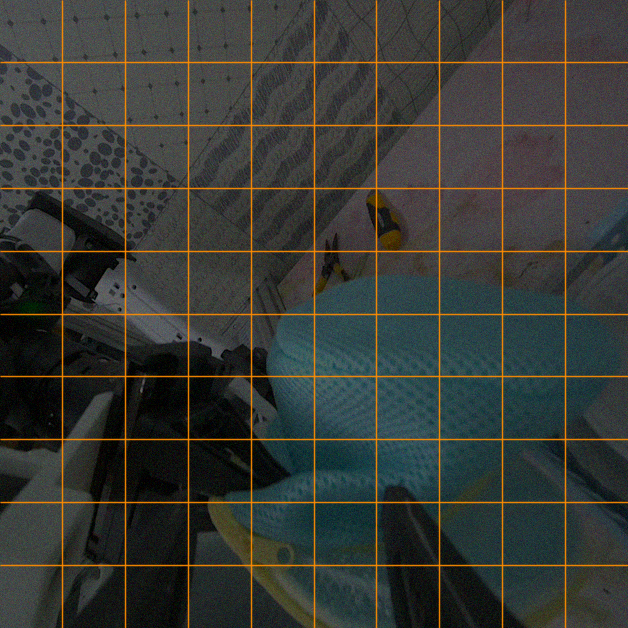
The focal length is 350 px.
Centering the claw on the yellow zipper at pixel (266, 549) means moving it 0.8 cm left and 5.0 cm down.
